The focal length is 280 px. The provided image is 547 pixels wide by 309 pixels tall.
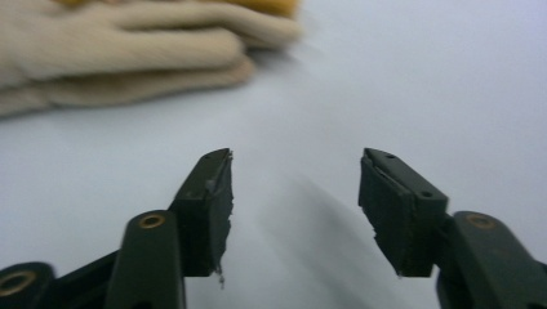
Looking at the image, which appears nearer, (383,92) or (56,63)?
(56,63)

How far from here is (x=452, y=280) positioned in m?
0.064

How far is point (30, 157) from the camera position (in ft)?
0.464

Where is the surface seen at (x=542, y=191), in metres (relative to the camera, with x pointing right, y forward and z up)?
(0.127, 0.131, -0.017)

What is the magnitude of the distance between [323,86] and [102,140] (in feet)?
0.412

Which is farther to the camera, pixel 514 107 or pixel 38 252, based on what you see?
pixel 514 107

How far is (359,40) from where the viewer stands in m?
0.190

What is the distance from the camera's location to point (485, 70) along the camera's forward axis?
0.174 m

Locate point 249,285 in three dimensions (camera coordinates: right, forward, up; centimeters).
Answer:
(-0.9, 11.2, -5.3)

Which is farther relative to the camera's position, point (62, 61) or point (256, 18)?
point (256, 18)

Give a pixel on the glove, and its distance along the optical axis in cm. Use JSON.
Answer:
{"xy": [129, 52], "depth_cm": 13.8}

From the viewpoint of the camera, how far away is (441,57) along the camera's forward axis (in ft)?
0.594

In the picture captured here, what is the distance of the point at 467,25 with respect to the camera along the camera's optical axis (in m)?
0.199

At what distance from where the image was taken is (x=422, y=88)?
0.166 meters

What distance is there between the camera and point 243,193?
132mm

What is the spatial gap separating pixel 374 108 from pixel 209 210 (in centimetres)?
12.1

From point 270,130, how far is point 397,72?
91 mm

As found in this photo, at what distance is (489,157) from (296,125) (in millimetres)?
99
